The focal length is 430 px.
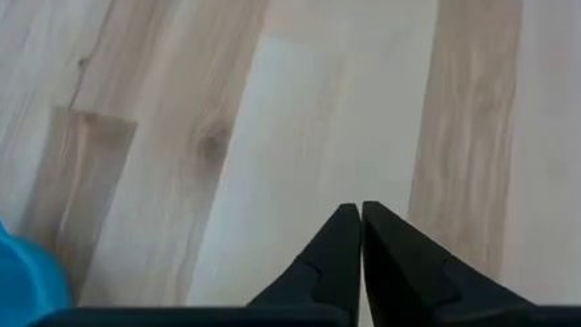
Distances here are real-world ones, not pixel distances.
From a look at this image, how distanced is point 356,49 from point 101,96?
0.411 ft

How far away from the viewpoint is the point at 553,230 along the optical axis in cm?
19.4

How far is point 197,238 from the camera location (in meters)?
0.19

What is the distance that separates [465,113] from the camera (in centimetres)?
20.7

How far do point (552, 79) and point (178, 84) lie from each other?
0.620 ft

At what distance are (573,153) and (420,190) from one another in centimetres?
8.1

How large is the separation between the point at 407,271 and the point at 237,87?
0.16 m

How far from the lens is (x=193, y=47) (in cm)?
21.4

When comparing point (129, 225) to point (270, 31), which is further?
point (270, 31)

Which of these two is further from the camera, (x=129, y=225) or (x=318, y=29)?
(x=318, y=29)

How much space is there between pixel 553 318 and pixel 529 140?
19.8 cm

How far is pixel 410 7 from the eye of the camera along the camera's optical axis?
220 mm

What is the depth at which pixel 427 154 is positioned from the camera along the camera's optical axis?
202mm

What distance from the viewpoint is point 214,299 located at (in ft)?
0.61

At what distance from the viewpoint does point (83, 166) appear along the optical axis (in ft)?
0.66

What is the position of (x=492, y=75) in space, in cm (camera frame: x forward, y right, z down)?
(21.2, 10.3, -4.5)

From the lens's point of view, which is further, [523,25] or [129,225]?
[523,25]

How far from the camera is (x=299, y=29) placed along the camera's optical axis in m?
0.22

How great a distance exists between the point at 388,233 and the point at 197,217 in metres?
0.13

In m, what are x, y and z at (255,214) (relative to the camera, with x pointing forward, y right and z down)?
(0.196, -0.015, 0.023)

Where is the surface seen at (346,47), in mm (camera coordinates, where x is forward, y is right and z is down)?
(215, 28, -59)
